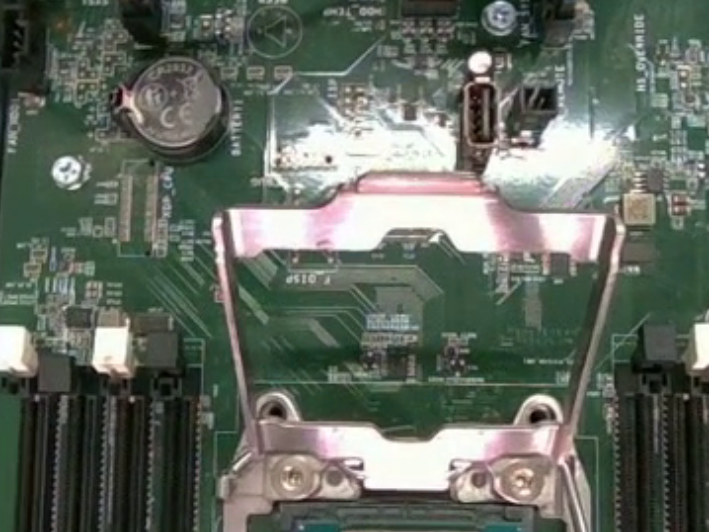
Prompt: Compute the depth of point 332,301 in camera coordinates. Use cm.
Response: Maybe 16.8 centimetres.

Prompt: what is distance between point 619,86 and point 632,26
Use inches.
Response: That's roughly 0.6 inches.

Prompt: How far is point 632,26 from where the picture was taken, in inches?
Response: It's 6.9 inches away.

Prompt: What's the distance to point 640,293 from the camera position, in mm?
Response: 165 millimetres from the camera.

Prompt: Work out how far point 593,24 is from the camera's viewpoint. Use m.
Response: 0.176 metres.

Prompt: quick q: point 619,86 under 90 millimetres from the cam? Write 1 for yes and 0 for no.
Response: 0

